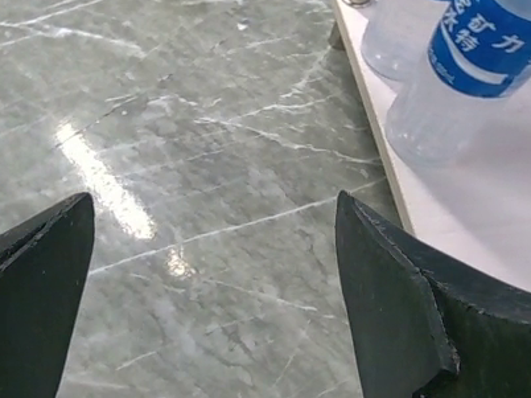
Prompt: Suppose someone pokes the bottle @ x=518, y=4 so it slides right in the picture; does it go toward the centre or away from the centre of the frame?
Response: away from the centre

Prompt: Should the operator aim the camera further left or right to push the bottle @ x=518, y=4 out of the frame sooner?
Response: left

